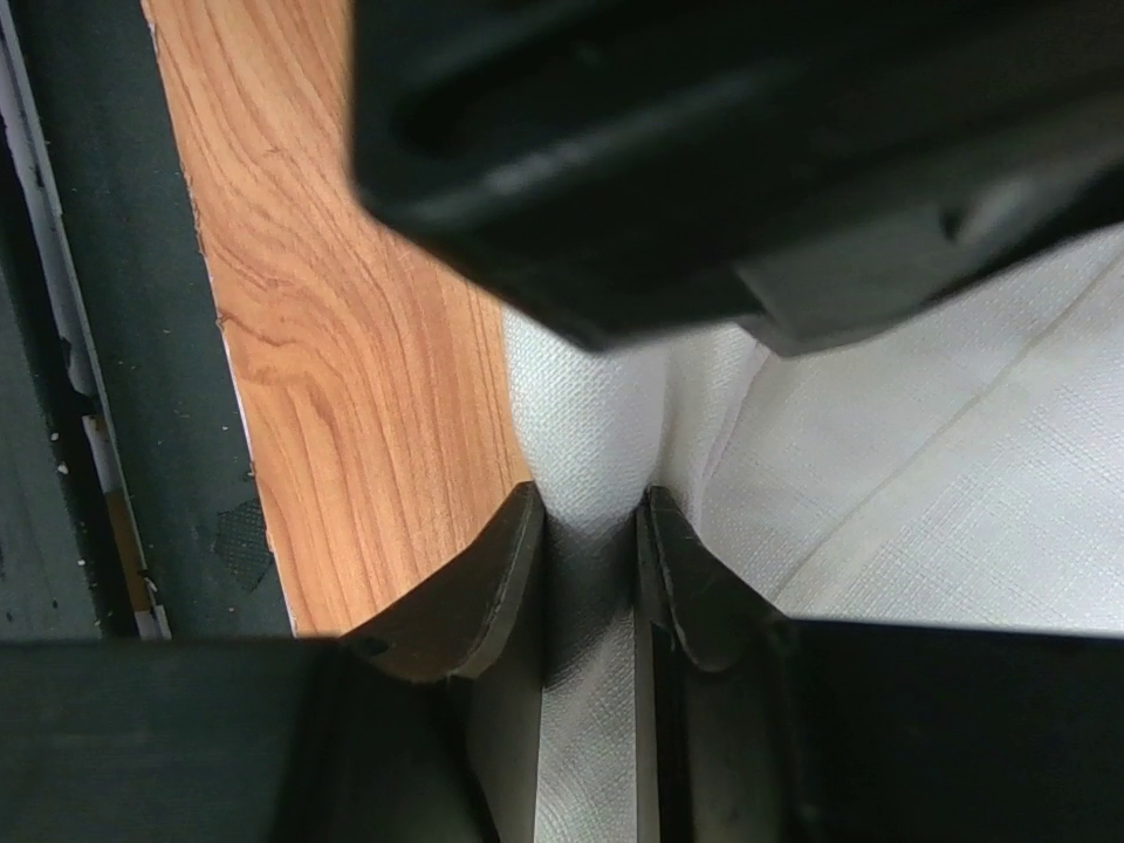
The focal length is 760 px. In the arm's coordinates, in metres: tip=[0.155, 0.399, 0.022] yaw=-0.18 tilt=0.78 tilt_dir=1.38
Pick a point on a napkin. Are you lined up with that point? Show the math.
Napkin: pixel (1078, 440)
Going straight down, the gripper lands at: (583, 506)
Error right in the image ≈ 0.103 m
Error up in the image ≈ 0.012 m
Image right, in the arm's axes = (cos(yaw), sin(yaw)) = (cos(-0.18), sin(-0.18)) = (0.984, -0.179)
Image up, in the arm's axes = (-sin(yaw), cos(yaw)) = (0.179, 0.984)
Move = error right × image right + error up × image up = 0.103 × (0.984, -0.179) + 0.012 × (0.179, 0.984) = (0.103, -0.007) m
New position = tip + move = (0.155, 0.399) + (0.103, -0.007) = (0.258, 0.392) m
Distance to move = √(0.103² + (-0.007)²) = 0.103 m
Lined up (within 0.02 m)? 0.103 ≥ 0.02, so no
